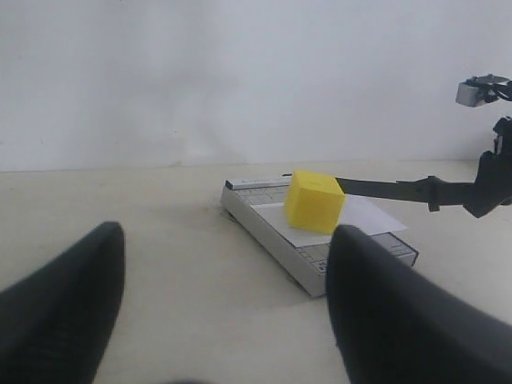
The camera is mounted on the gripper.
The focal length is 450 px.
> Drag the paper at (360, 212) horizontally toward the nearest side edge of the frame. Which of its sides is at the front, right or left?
right
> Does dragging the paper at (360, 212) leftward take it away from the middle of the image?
no
